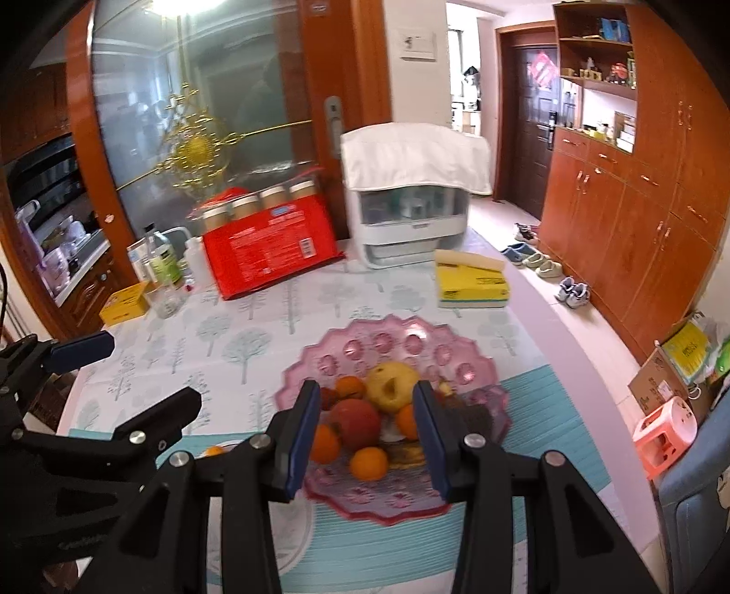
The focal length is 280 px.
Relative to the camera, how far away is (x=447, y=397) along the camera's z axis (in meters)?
0.329

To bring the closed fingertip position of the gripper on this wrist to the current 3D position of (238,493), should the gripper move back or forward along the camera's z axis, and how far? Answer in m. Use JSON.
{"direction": "back", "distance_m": 0.073}

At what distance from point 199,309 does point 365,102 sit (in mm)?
610

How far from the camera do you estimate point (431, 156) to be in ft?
1.451

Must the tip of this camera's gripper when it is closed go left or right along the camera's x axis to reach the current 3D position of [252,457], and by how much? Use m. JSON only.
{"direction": "left", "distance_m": 0.035}

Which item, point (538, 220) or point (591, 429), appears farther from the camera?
point (538, 220)

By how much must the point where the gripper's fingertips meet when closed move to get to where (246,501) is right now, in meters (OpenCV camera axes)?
(-0.031, 0.011, -0.075)

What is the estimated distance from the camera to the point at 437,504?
0.697ft

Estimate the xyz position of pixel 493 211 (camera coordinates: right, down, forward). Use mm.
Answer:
(1352, -1084, 2586)

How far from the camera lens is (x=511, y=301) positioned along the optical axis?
1.633 feet

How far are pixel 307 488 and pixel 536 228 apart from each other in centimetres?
266.8

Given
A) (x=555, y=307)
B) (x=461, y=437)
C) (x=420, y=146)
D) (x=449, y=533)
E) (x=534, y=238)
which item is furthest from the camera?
(x=534, y=238)

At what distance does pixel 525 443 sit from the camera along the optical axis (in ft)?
0.980

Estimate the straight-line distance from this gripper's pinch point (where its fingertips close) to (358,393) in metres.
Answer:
0.217

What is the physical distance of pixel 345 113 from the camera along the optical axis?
20.72 inches

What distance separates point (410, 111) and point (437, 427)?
2.253ft

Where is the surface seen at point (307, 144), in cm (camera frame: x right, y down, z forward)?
(-14.3, -41.8, 58.3)

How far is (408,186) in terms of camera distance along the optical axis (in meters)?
0.499

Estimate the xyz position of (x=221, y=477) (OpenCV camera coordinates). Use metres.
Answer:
(-0.044, 0.049, 0.066)

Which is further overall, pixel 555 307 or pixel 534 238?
pixel 534 238

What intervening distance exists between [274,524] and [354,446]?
5.83 inches

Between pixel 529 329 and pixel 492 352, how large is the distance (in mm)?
99

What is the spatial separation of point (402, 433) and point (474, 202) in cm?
307.0

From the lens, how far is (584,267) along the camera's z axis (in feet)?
4.862

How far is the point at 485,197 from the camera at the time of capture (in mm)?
2935

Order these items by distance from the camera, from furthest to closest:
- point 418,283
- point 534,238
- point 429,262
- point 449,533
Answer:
1. point 534,238
2. point 429,262
3. point 418,283
4. point 449,533
